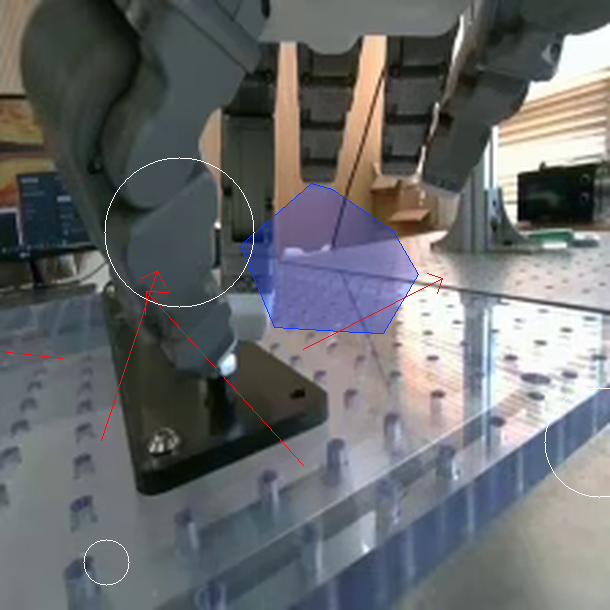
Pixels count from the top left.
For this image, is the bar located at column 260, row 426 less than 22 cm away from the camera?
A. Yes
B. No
A. Yes
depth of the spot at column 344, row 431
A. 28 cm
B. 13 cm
B. 13 cm
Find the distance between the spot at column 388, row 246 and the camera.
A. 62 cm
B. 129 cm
A. 62 cm
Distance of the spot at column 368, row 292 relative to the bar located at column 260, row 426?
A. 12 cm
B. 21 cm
B. 21 cm
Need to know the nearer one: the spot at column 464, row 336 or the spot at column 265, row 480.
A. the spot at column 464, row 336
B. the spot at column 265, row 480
B. the spot at column 265, row 480
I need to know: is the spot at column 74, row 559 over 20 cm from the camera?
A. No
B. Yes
A. No
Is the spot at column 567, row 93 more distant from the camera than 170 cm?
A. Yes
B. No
A. Yes
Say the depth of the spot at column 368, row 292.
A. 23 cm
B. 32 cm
B. 32 cm
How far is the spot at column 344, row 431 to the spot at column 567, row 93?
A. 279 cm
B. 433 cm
A. 279 cm
